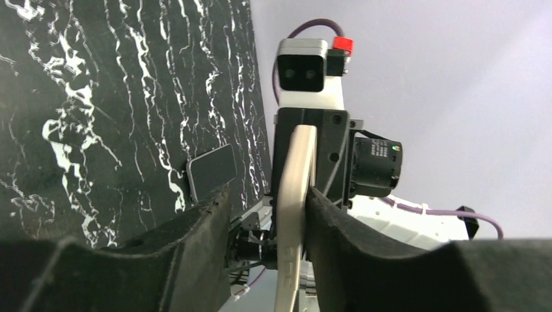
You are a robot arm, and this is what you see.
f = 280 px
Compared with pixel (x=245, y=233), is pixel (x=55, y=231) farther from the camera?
no
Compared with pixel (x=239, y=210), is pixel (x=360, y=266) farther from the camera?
no
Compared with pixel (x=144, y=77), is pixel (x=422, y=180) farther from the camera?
yes
